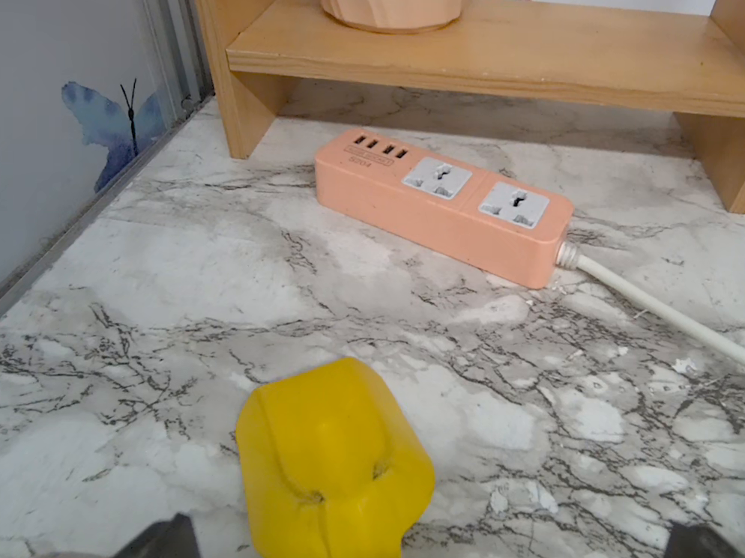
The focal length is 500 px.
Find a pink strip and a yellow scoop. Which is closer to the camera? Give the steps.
Pink strip: pixel (444, 204), depth ≈ 28.3 cm
Yellow scoop: pixel (333, 481), depth ≈ 17.4 cm
Depths: 17.4 < 28.3
Closer to the camera: yellow scoop
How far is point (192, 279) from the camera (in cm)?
27.6
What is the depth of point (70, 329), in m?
0.247
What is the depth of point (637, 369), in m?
0.252
